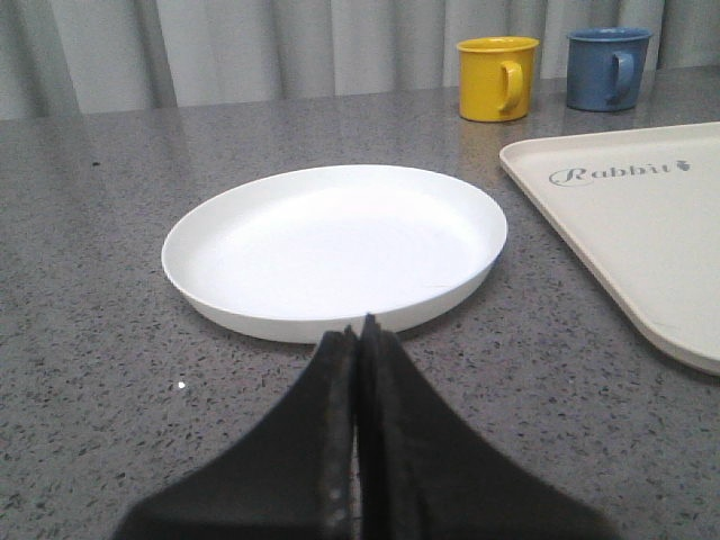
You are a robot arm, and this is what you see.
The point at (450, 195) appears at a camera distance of 35.0 cm.
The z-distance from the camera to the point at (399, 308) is 23.2 cm.
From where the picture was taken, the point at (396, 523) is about 6.7 cm away.
